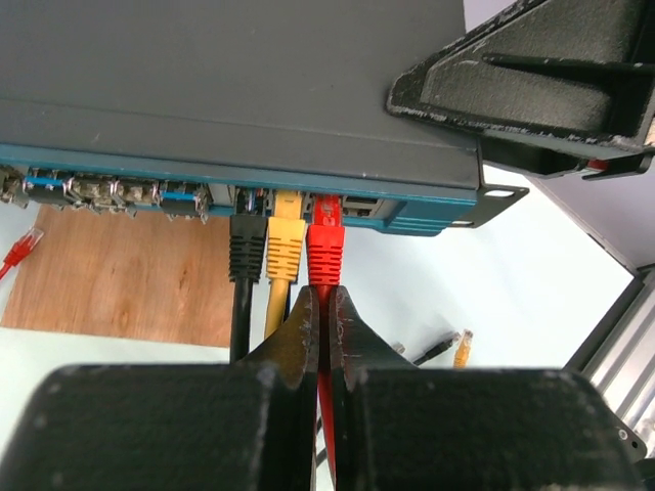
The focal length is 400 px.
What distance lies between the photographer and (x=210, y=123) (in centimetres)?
13.8

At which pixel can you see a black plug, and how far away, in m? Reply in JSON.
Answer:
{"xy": [246, 246], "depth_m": 0.142}

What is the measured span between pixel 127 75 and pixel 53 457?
14.2 centimetres

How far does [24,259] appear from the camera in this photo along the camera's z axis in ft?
1.32

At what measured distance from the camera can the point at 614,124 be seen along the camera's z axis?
0.13 meters

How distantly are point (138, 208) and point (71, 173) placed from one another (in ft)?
0.09

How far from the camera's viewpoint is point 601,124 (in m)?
0.13

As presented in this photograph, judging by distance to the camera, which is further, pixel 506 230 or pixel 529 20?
pixel 506 230

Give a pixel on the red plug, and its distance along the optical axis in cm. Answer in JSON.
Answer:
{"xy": [324, 240], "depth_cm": 14.4}

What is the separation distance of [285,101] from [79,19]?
0.08 meters

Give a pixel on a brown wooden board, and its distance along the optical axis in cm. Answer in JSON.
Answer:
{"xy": [123, 276], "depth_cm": 40.7}

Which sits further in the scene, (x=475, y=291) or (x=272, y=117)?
(x=475, y=291)

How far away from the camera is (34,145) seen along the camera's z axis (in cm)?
12.8

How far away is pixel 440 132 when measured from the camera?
15.0 centimetres

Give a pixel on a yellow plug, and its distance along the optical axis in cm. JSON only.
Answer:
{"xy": [286, 240], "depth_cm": 14.5}

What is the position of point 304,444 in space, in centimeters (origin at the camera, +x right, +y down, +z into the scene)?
(-0.4, 3.0, 6.1)

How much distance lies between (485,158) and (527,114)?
0.04m

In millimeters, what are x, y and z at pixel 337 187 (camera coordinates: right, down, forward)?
(2, -21, 141)

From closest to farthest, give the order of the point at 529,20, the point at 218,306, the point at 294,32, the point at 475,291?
the point at 529,20
the point at 294,32
the point at 218,306
the point at 475,291

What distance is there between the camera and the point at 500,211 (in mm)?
168

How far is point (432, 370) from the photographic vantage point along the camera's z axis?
35mm
